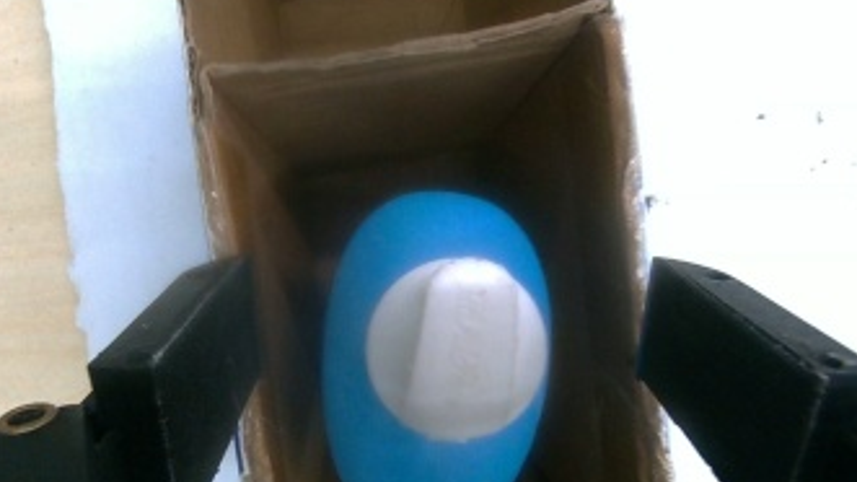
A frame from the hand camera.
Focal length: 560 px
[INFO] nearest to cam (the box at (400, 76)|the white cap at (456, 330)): the white cap
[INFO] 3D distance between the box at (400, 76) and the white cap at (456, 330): 3 inches
